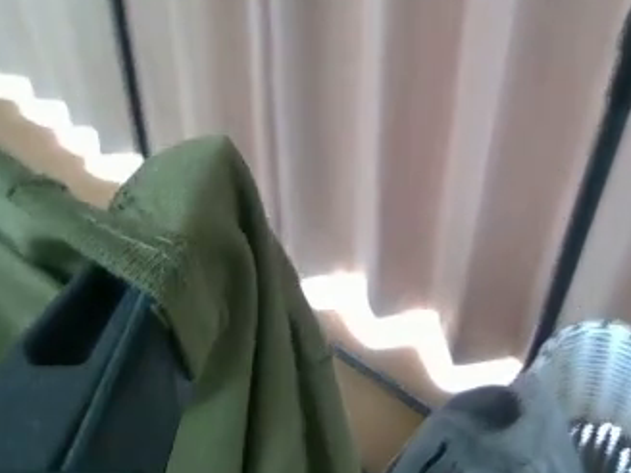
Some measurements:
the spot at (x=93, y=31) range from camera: 116.8 cm
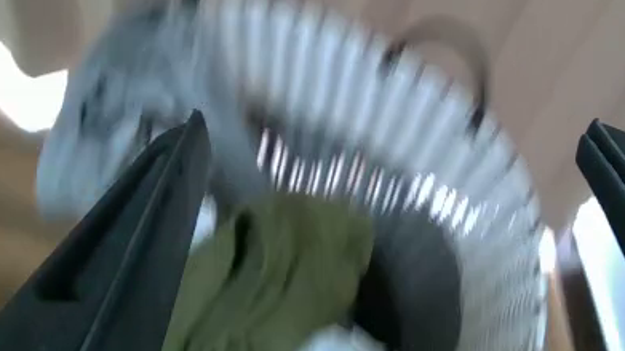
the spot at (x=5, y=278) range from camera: 77.4 cm
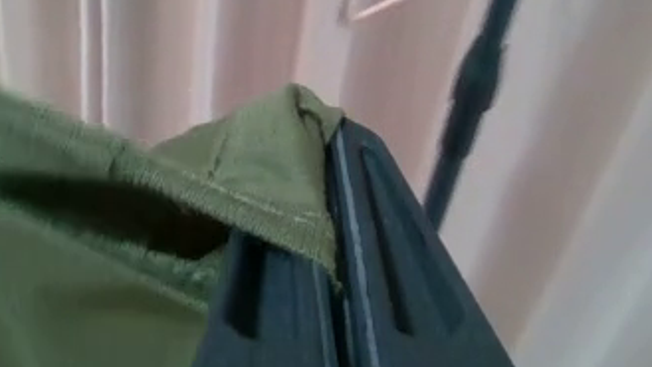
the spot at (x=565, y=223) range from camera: 78.0 cm
